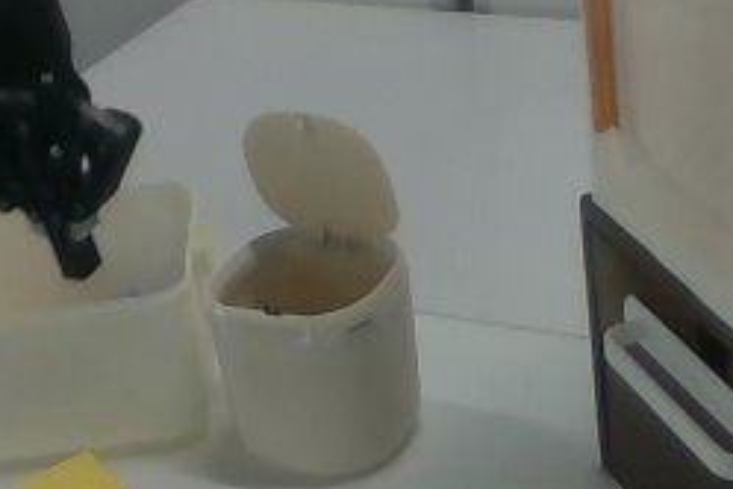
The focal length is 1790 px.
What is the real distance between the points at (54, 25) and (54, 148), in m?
0.065
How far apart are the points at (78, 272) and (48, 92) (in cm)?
11.2
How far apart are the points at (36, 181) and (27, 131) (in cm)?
3.2
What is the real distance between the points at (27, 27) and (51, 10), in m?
0.019
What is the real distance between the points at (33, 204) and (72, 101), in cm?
7.5
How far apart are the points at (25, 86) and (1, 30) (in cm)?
4.0
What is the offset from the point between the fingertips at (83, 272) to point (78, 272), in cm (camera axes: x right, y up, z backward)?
-0.1, -0.1, 1.4
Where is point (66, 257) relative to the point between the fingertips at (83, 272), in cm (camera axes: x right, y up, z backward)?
-0.7, 0.7, 1.7
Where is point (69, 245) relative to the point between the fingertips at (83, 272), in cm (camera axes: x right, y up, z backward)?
-0.4, 1.2, 2.3
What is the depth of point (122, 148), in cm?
91.7
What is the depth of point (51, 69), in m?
0.894
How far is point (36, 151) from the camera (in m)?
0.922
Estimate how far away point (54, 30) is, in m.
0.892
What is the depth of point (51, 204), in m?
0.948
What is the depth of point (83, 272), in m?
0.978
